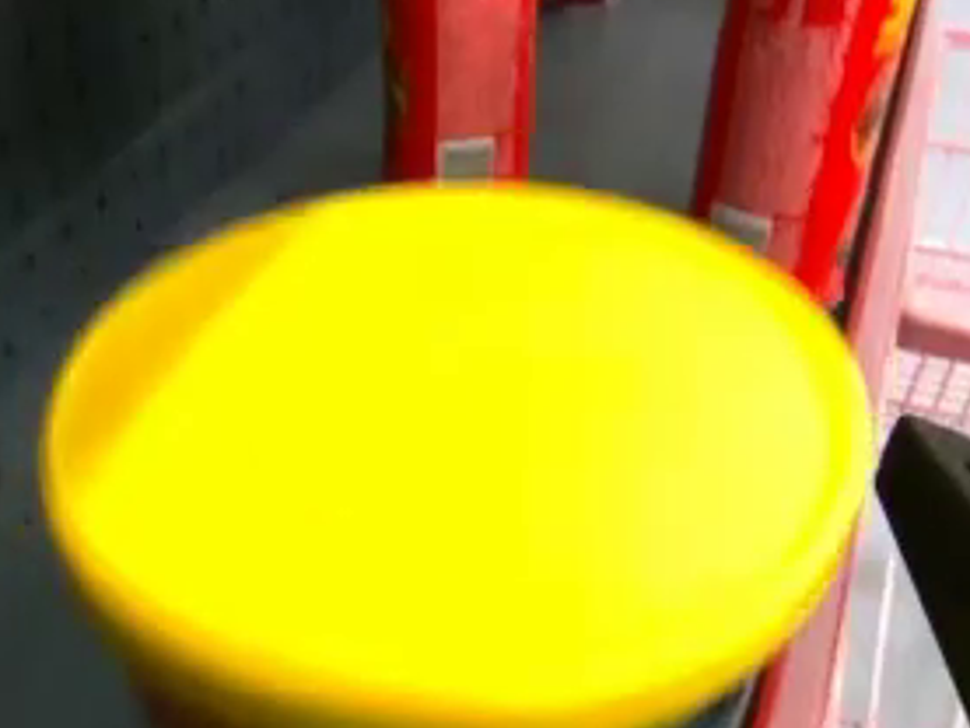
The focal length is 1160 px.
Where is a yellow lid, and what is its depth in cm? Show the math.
Position in the image: (456, 442)
Opposite edges: (47, 481), (863, 481)
Size in the image = 863 − 47 = 816 px
True size ≈ 7.1 cm
Distance = focal length × true size ÷ size in the image = 1160 × 7.1 ÷ 816 = 10.1 cm
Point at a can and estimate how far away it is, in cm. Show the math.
Position in the image: (442, 61)
Opposite edges: (386, 15), (534, 15)
Size in the image = 534 − 386 = 148 px
True size ≈ 6.0 cm
Distance = focal length × true size ÷ size in the image = 1160 × 6.0 ÷ 148 = 47.0 cm
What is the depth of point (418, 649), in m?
0.089
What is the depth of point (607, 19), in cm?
72.5
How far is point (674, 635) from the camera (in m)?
0.089
